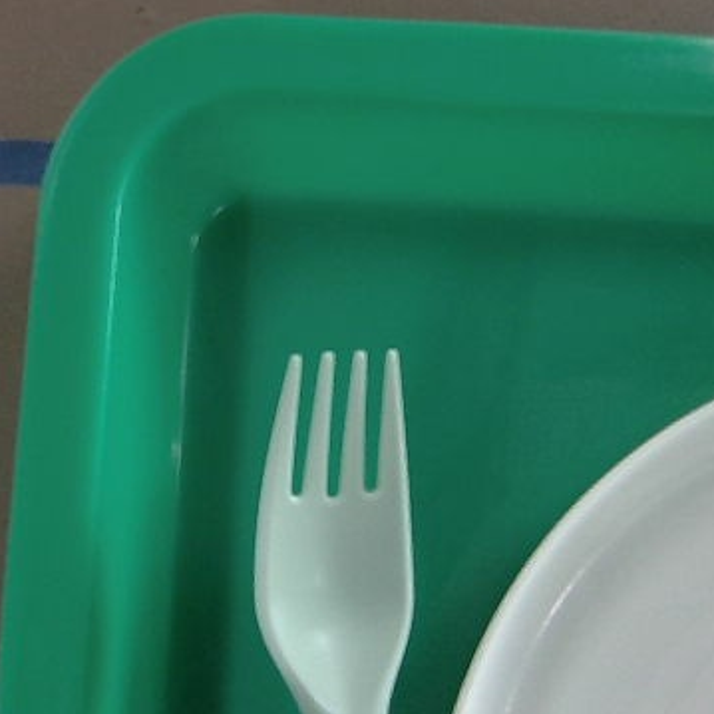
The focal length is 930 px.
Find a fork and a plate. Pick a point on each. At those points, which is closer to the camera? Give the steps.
Fork: at (337, 561), depth ≈ 14.7 cm
Plate: at (699, 621), depth ≈ 17.3 cm
Comparison: 14.7 < 17.3
Closer to the camera: fork
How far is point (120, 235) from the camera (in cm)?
15.8
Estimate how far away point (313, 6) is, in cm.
19.4
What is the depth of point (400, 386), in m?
0.176
